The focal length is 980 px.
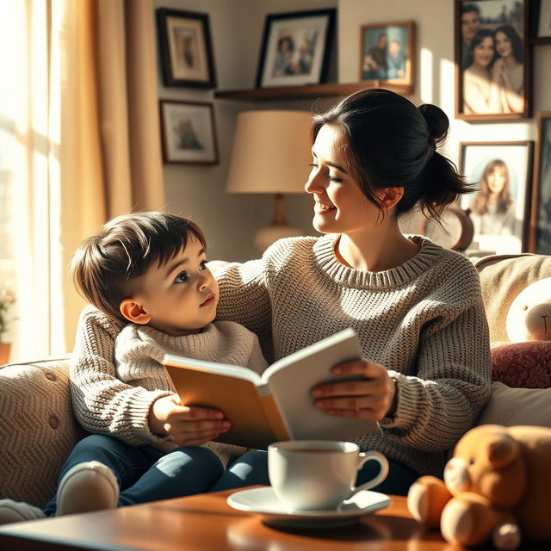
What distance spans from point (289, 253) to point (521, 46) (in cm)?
202

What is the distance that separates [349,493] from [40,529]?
14.6 inches

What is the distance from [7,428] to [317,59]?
2.83m

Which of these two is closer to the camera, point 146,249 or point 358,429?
point 358,429

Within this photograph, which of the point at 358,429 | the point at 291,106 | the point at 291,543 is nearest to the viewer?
the point at 291,543

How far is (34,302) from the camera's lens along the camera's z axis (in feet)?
11.7

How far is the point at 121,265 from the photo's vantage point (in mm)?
1822

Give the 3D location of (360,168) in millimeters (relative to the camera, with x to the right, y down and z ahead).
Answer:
(157, -198, 1815)

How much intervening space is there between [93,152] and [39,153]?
0.69 feet

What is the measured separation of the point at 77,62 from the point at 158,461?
2.37 m

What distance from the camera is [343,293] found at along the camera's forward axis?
6.20 ft

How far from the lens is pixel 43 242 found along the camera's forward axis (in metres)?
3.54

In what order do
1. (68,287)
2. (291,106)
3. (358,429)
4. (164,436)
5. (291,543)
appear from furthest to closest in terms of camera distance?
(291,106), (68,287), (164,436), (358,429), (291,543)

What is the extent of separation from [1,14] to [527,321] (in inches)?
92.7

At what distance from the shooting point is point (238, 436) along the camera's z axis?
1478 millimetres

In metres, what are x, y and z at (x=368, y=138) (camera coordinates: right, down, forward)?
(0.17, -0.25, 1.80)

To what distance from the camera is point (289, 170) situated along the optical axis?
3.85 metres

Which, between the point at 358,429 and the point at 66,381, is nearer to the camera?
the point at 358,429

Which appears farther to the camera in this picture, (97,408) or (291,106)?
(291,106)

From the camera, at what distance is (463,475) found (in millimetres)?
1082

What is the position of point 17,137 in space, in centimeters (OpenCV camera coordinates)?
(-93, -50, 353)

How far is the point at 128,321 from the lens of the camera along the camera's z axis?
1.86m

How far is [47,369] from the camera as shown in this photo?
183 cm
